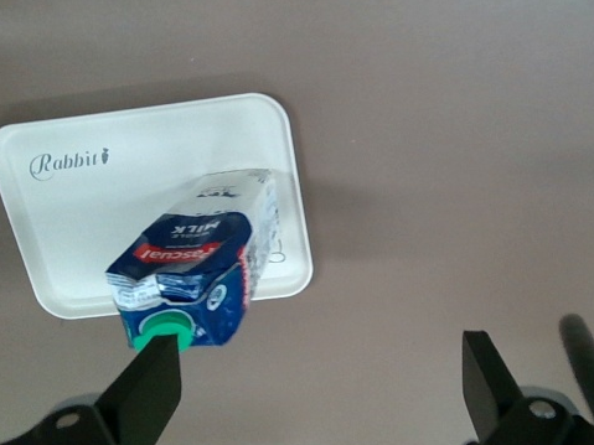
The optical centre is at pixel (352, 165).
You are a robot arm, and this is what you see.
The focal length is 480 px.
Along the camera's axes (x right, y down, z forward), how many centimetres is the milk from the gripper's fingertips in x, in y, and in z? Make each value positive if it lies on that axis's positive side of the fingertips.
(-9.3, 0.5, 15.1)

